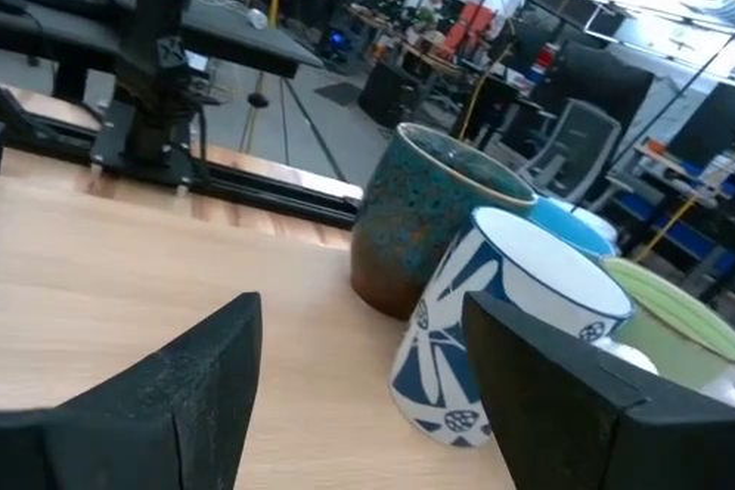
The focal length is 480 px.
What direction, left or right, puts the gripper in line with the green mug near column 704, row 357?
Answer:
right
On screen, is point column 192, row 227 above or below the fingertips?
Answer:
above
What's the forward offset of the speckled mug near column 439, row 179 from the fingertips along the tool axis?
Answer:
16.6 cm
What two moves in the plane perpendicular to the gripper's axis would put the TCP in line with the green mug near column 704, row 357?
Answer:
17.0 cm to the right and 8.2 cm down
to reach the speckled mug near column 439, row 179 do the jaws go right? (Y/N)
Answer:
Y
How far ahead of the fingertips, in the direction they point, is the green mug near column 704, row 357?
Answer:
9.2 cm
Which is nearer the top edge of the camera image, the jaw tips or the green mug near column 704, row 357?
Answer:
the jaw tips
